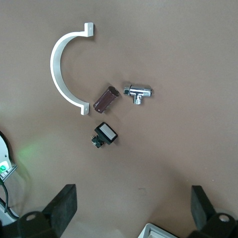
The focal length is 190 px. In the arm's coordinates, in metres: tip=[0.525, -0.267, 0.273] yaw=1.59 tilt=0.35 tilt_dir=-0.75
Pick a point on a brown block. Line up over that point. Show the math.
Brown block: pixel (106, 99)
Where the gripper would land: (172, 109)
Offset right in the picture ≈ -0.141 m
Offset up in the picture ≈ 0.023 m
Picture right, in the arm's axes = (cos(yaw), sin(yaw)) = (cos(1.59), sin(1.59)) = (-0.019, 1.000)
Picture up, in the arm's axes = (-sin(yaw), cos(yaw)) = (-1.000, -0.019)
Move = offset right × picture right + offset up × picture up = -0.141 × (-0.019, 1.000) + 0.023 × (-1.000, -0.019) = (-0.020, -0.141) m
Goal = tip + move = (0.525, -0.267) + (-0.020, -0.141) = (0.505, -0.408) m
Distance to move = √((-0.020)² + (-0.141)²) = 0.142 m
Lined up to begin with (within 0.02 m)? 0.142 ≥ 0.02, so no
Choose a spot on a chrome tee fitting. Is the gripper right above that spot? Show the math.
Chrome tee fitting: pixel (138, 93)
Where the gripper would land: (172, 109)
Offset right in the picture ≈ -0.070 m
Offset up in the picture ≈ 0.038 m
Picture right, in the arm's axes = (cos(yaw), sin(yaw)) = (cos(1.59), sin(1.59)) = (-0.019, 1.000)
Picture up, in the arm's axes = (-sin(yaw), cos(yaw)) = (-1.000, -0.019)
Move = offset right × picture right + offset up × picture up = -0.070 × (-0.019, 1.000) + 0.038 × (-1.000, -0.019) = (-0.037, -0.071) m
Goal = tip + move = (0.525, -0.267) + (-0.037, -0.071) = (0.488, -0.338) m
Distance to move = √((-0.037)² + (-0.071)²) = 0.080 m
Lined up (within 0.02 m)? 0.080 ≥ 0.02, so no
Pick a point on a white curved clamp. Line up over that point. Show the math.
White curved clamp: pixel (59, 65)
Where the gripper would land: (172, 109)
Offset right in the picture ≈ -0.264 m
Offset up in the picture ≈ 0.096 m
Picture right, in the arm's axes = (cos(yaw), sin(yaw)) = (cos(1.59), sin(1.59)) = (-0.019, 1.000)
Picture up, in the arm's axes = (-sin(yaw), cos(yaw)) = (-1.000, -0.019)
Move = offset right × picture right + offset up × picture up = -0.264 × (-0.019, 1.000) + 0.096 × (-1.000, -0.019) = (-0.091, -0.266) m
Goal = tip + move = (0.525, -0.267) + (-0.091, -0.266) = (0.434, -0.533) m
Distance to move = √((-0.091)² + (-0.266)²) = 0.281 m
Lined up to begin with (within 0.02 m)? 0.281 ≥ 0.02, so no
